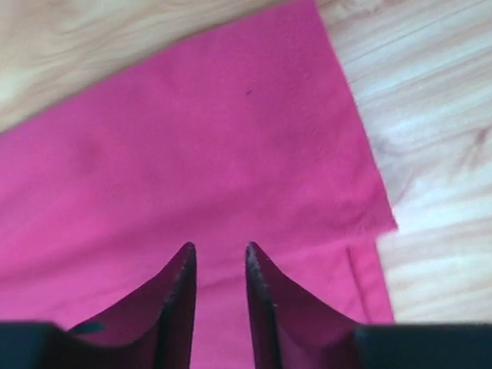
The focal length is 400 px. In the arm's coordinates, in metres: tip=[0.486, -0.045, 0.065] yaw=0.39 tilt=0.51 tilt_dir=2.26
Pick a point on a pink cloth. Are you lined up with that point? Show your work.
Pink cloth: at (225, 141)
Going straight down, the gripper lands at: (238, 202)
Gap right in the image ~ -0.007 m
Gap up in the image ~ 0.029 m
Image right, in the arm's axes = (cos(yaw), sin(yaw)) = (cos(0.39), sin(0.39)) = (0.925, 0.380)
Image up, in the arm's axes = (-sin(yaw), cos(yaw)) = (-0.380, 0.925)
Move = gap right * image right + gap up * image up = -0.007 * (0.925, 0.380) + 0.029 * (-0.380, 0.925) = (-0.017, 0.024) m
Goal = tip + move = (0.486, -0.045) + (-0.017, 0.024) = (0.469, -0.021) m
Distance to move = sqrt((-0.017)**2 + 0.024**2) = 0.029 m
Lined up (within 0.02 m)? 0.029 >= 0.02, so no
